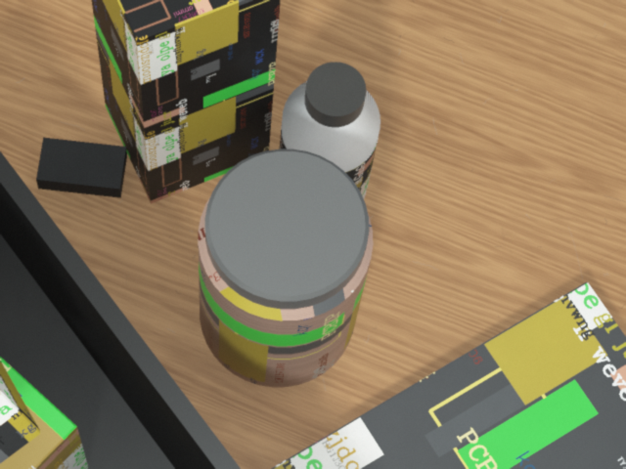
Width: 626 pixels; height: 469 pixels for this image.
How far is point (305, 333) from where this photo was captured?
0.844 m

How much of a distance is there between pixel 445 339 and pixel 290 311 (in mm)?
152

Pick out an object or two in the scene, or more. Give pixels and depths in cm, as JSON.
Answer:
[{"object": "block", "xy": [81, 167], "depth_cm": 95.7}]

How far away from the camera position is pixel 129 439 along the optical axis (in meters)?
0.914

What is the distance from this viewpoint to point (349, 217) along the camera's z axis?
0.821 meters

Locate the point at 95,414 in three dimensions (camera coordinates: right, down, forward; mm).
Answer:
(-114, 95, 917)

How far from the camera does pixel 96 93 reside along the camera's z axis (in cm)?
98.8

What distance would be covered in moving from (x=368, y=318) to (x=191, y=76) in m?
0.183

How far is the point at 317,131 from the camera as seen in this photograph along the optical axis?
87.8 cm

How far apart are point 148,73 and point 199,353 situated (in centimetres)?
18.2

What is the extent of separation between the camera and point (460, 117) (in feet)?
3.264

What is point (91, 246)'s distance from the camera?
95.4 centimetres

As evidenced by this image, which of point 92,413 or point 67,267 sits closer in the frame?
point 67,267

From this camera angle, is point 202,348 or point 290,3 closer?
point 202,348

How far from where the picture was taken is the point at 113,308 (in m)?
0.816

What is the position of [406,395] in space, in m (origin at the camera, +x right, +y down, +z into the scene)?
(0.049, 0.084, 0.918)

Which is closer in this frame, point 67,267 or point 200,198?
point 67,267

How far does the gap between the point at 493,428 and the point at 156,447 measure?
17.6 centimetres
